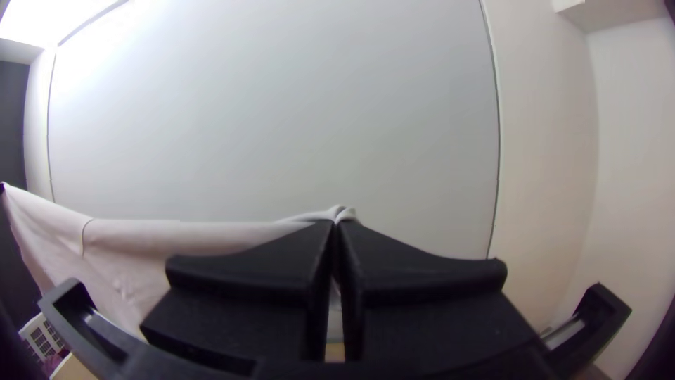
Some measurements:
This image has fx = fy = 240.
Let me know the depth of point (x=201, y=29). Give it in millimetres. Maybe 532 millimetres.
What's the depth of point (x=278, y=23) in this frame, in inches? About 22.0 inches from the camera.
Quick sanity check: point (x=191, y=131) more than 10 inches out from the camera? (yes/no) Yes
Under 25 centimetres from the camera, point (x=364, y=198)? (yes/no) No
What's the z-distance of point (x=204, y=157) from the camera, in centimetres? 57.3 centimetres or so.
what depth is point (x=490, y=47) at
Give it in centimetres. I'd say 62.8 centimetres.
